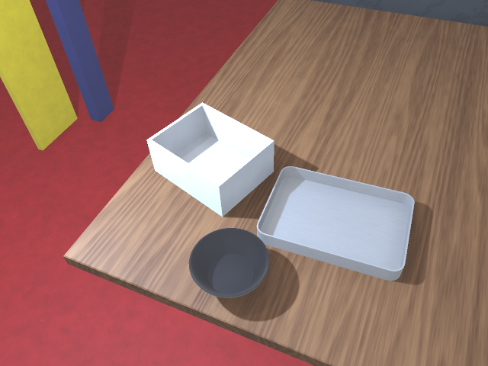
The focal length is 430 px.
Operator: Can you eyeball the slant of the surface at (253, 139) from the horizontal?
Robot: Approx. 90°.
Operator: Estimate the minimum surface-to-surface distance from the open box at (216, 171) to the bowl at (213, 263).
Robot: Approx. 6.5 centimeters.
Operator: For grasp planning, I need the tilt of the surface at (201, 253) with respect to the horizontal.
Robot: Approx. 59°.
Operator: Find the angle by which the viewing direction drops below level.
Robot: Approx. 47°.
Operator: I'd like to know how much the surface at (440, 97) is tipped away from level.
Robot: Approx. 0°.
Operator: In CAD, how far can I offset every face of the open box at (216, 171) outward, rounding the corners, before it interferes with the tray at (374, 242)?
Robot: Approx. 2.7 centimeters.
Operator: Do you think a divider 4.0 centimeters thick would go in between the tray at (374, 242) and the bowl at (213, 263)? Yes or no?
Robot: No.
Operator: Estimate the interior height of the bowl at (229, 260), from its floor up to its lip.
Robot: Approx. 4.0 centimeters.
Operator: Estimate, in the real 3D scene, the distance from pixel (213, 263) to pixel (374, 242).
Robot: Approx. 29.2 centimeters.
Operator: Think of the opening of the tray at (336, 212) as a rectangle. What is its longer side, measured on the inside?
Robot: Approx. 25.5 centimeters.
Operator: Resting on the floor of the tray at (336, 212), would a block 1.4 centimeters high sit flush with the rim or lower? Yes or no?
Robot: Yes.
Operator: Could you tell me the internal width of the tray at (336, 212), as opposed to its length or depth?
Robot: Approx. 17.6 centimeters.
